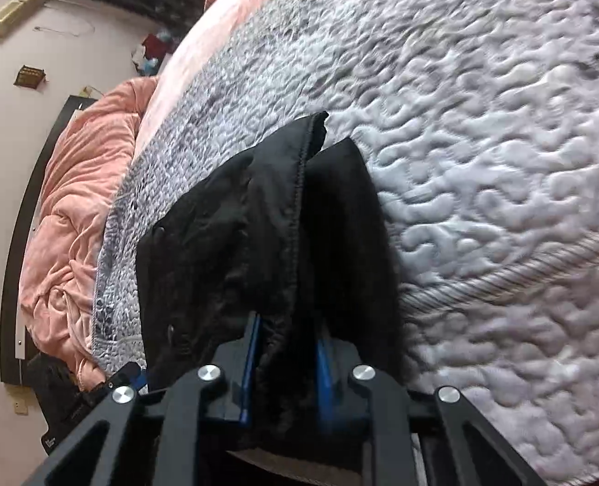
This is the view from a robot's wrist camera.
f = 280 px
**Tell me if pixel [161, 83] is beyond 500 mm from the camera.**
Yes

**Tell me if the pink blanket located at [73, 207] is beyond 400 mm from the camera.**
Yes

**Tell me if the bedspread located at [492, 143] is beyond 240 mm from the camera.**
No

